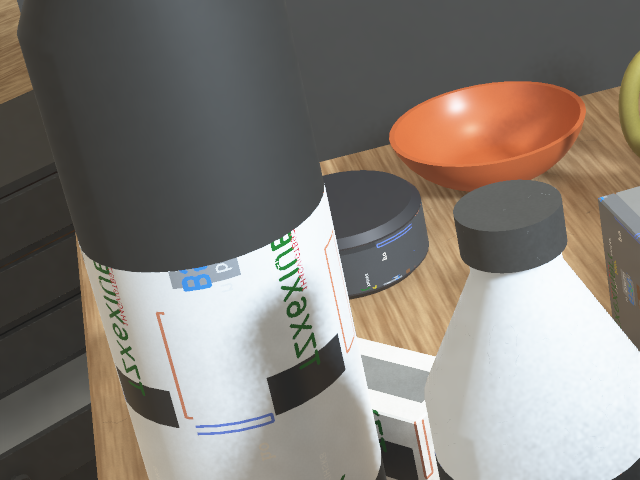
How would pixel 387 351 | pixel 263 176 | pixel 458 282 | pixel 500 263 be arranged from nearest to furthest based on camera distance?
1. pixel 500 263
2. pixel 263 176
3. pixel 387 351
4. pixel 458 282

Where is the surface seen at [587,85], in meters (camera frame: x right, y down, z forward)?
(0.199, -0.115, 1.168)

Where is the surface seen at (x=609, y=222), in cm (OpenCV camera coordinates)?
(12.2, -0.7, 66.1)

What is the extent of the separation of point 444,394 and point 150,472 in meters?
0.168

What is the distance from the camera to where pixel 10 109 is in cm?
237.4

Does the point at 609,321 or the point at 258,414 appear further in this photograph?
the point at 258,414

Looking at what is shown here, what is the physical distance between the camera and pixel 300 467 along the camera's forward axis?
0.551 m

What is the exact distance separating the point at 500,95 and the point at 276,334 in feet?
1.387

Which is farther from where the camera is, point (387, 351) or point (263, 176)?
point (387, 351)

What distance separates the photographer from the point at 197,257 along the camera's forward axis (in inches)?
19.98

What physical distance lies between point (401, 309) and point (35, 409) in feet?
5.315

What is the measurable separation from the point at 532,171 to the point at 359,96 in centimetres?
32.1

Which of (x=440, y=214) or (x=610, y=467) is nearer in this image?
(x=610, y=467)

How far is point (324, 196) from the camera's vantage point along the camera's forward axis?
21.28 inches

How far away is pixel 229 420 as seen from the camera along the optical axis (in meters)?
0.537

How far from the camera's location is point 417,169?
850mm

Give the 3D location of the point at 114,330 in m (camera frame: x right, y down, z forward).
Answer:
(-0.071, 0.031, 0.541)

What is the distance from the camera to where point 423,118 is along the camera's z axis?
0.908 metres

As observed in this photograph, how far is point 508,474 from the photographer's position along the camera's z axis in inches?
17.16

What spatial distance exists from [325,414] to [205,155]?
0.366ft

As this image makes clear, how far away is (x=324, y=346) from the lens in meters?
0.543

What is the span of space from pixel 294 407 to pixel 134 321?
2.48 inches

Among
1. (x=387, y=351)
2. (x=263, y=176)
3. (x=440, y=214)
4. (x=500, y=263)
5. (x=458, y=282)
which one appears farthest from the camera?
(x=440, y=214)
